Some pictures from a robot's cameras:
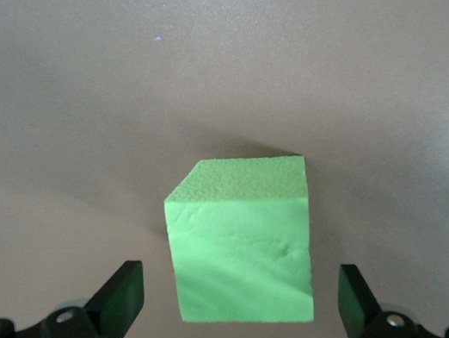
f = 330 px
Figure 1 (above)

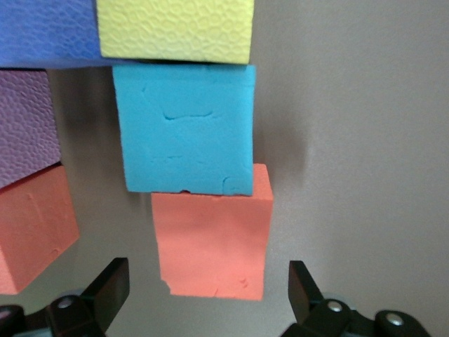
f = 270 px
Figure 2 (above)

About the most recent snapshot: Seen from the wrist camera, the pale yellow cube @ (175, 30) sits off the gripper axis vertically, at twelve centimetres up.
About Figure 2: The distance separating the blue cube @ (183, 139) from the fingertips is nine centimetres.
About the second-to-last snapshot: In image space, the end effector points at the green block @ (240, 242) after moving up.
